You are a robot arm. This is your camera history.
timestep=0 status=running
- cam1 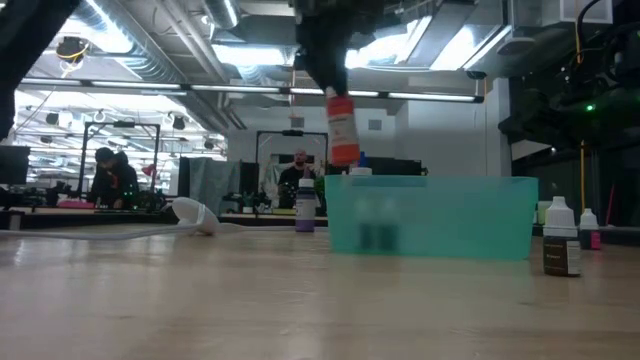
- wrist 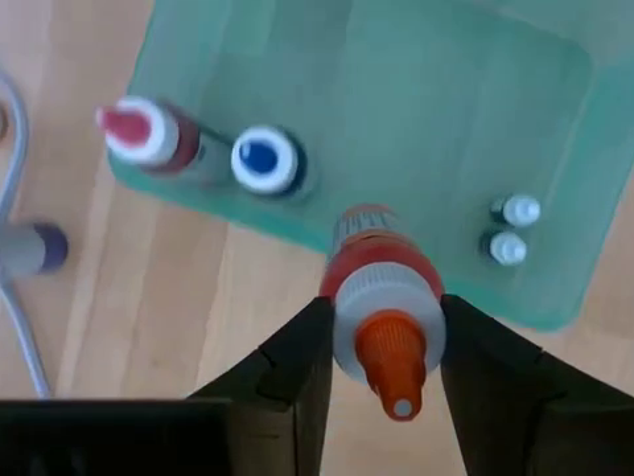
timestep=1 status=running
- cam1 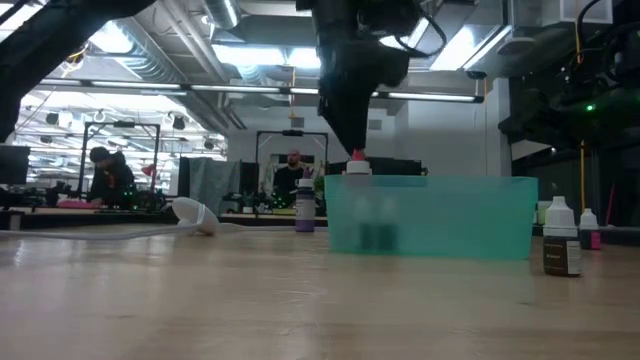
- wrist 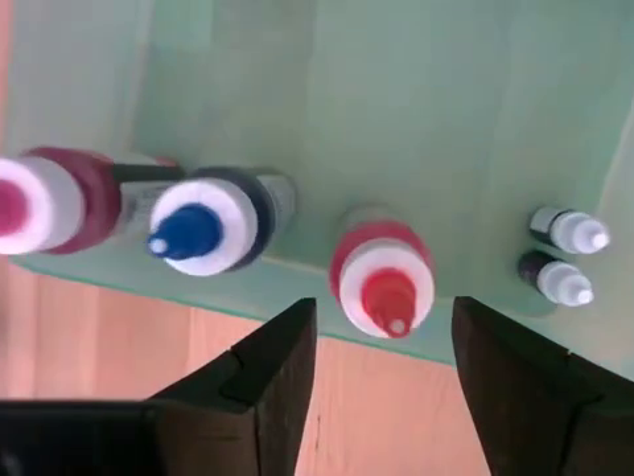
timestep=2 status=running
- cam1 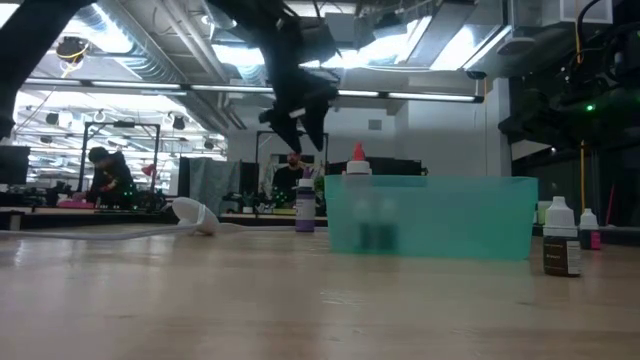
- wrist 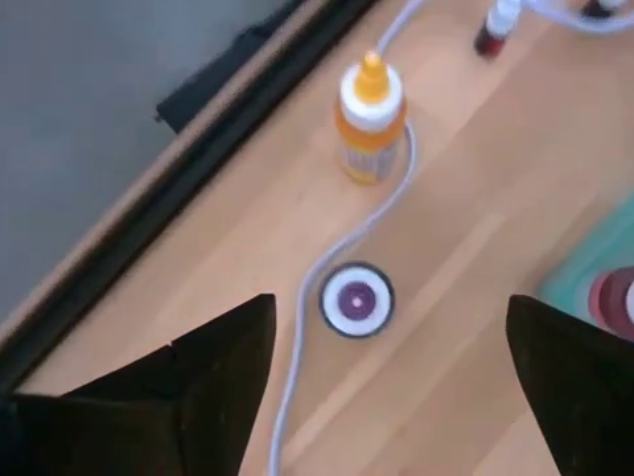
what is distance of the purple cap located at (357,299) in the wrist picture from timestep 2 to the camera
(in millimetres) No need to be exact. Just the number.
170
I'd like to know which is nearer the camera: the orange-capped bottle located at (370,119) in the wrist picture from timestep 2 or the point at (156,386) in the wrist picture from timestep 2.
point at (156,386) in the wrist picture from timestep 2
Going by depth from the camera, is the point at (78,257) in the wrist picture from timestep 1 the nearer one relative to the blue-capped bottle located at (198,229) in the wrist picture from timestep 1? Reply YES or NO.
NO
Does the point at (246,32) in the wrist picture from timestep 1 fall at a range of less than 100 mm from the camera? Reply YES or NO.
NO
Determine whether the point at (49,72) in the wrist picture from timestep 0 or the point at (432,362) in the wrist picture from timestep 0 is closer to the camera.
point at (432,362) in the wrist picture from timestep 0
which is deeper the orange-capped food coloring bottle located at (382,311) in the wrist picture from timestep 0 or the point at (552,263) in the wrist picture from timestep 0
point at (552,263) in the wrist picture from timestep 0
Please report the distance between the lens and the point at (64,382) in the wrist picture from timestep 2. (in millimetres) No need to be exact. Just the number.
270
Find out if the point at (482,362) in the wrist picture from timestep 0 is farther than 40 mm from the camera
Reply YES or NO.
YES
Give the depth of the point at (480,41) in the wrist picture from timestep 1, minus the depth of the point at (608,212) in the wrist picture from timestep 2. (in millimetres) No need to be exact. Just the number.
-62
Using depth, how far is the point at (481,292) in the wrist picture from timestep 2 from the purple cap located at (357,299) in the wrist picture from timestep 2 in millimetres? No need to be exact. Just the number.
125
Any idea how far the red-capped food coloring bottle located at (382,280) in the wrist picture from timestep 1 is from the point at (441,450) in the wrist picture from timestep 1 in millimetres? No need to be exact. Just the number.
166
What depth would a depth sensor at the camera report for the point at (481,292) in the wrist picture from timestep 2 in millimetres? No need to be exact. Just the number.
260
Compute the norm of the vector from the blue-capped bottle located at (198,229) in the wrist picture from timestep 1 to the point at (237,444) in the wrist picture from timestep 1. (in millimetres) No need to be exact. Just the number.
67
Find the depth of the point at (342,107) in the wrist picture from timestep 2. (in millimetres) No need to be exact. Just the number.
188
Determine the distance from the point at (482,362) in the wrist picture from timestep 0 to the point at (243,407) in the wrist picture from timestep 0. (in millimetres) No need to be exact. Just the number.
48
